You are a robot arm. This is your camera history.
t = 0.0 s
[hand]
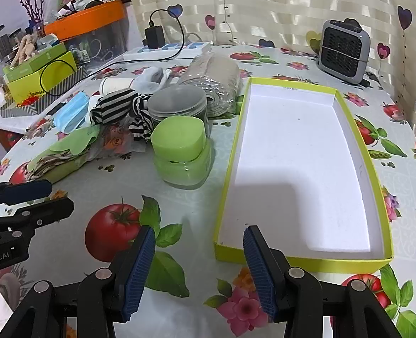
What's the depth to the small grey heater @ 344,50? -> about 35.3 centimeters
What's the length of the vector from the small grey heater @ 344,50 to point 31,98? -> about 85.2 centimeters
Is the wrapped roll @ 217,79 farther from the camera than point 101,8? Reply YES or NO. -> NO
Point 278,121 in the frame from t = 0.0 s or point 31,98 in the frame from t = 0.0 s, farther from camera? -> point 31,98 in the frame from t = 0.0 s
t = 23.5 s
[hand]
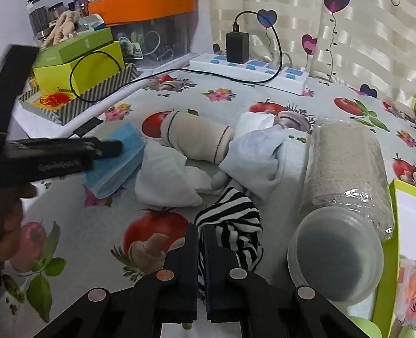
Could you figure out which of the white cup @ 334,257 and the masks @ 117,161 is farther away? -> the masks
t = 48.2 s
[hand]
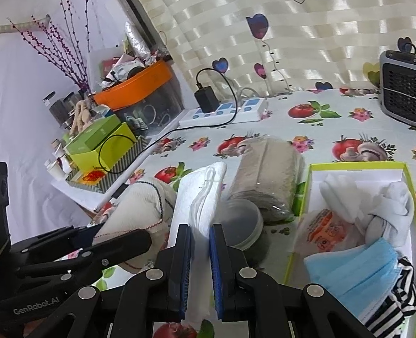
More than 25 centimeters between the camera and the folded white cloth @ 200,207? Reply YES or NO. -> NO
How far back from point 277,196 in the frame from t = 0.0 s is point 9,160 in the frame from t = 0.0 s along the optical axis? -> about 10.2 centimeters
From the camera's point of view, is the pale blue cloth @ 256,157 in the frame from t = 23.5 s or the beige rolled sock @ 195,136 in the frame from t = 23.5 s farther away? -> the beige rolled sock
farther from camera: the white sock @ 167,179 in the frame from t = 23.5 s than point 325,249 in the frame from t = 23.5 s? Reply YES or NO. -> YES
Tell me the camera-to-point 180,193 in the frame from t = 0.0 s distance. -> about 22.4 centimeters
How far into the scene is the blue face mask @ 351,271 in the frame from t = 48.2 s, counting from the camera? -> about 13.4 centimeters
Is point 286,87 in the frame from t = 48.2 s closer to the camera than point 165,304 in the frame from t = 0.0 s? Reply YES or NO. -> NO
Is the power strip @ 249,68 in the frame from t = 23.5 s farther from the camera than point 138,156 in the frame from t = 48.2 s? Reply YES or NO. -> NO
